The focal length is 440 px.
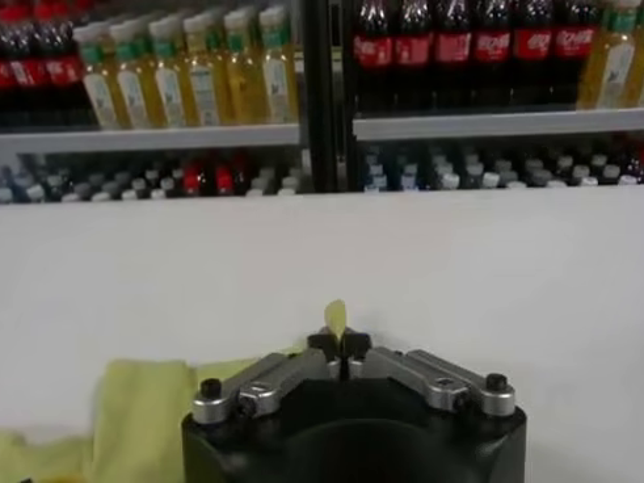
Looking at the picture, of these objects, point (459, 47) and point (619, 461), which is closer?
point (619, 461)

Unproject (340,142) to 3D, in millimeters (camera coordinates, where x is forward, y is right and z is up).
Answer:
(805, 34, 182)

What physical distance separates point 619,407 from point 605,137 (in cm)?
100.7

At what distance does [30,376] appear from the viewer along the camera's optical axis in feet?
0.734

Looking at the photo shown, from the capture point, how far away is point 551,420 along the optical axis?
0.594 feet

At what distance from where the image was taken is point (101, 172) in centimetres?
111.2

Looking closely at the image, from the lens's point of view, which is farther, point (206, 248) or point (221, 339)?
point (206, 248)

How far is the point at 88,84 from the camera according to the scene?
86.3 centimetres

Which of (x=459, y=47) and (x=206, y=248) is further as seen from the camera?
(x=459, y=47)

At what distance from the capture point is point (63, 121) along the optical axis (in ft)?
3.002

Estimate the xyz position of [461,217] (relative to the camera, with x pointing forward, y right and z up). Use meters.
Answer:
(0.338, 0.109, 0.019)

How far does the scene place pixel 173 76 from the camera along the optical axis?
844 millimetres

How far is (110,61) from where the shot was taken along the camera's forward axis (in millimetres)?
858

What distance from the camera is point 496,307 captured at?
244mm

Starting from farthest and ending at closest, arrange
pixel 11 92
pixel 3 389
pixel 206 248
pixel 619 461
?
pixel 11 92, pixel 206 248, pixel 3 389, pixel 619 461

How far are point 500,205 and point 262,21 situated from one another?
0.641m

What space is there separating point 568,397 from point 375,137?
27.55 inches

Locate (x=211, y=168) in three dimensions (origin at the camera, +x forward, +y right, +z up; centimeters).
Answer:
(103.6, -26.1, 17.2)

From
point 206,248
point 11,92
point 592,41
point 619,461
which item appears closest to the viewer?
point 619,461

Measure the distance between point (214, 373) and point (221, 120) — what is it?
0.731 metres

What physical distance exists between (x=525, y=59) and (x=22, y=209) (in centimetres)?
80.1

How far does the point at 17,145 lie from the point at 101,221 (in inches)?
28.68

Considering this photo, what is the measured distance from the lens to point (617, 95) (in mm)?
789
